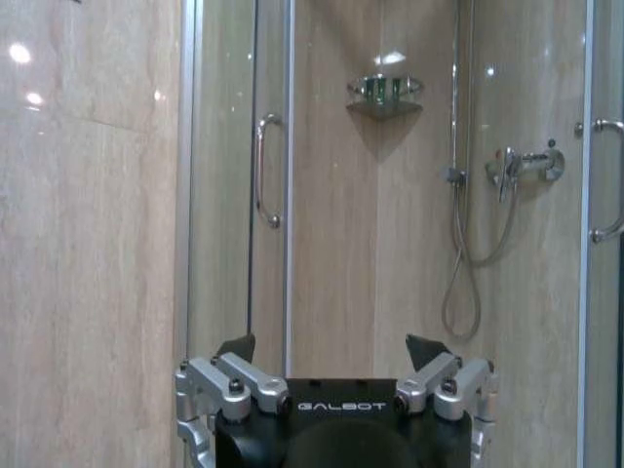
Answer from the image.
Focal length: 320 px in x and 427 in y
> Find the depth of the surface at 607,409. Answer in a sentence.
The surface at 607,409 sits about 537 mm away.
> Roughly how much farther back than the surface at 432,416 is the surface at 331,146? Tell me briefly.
About 1103 mm.
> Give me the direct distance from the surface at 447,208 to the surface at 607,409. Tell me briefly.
Roughly 695 mm.
